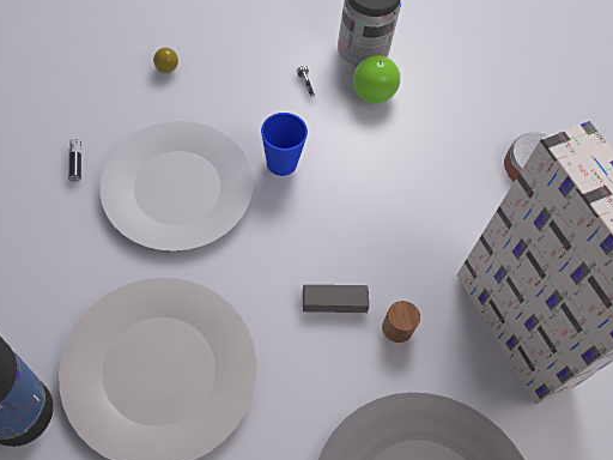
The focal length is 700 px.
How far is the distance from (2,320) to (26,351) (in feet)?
0.19

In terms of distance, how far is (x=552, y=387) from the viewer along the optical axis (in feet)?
2.78

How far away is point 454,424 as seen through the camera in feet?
2.85

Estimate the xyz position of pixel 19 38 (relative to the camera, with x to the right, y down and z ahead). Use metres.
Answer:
(-0.475, -0.317, 1.133)

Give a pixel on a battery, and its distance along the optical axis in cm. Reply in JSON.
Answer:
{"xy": [74, 161], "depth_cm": 100.5}

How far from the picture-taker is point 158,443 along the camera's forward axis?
32.60 inches

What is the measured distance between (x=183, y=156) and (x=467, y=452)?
56.3cm

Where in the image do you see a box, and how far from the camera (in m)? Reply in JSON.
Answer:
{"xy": [578, 265], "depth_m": 0.722}

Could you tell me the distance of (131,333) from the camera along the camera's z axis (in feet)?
2.95

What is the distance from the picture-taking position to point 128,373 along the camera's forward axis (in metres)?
0.87

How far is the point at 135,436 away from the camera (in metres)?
0.83

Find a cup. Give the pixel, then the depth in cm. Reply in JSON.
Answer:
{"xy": [283, 137], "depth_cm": 103.3}

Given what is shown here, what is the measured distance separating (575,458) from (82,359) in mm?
620

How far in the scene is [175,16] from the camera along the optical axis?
1179mm

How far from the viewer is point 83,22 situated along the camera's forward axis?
1.16 m

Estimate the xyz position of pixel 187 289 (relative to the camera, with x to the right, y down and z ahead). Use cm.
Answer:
(-16.0, 7.9, 92.6)
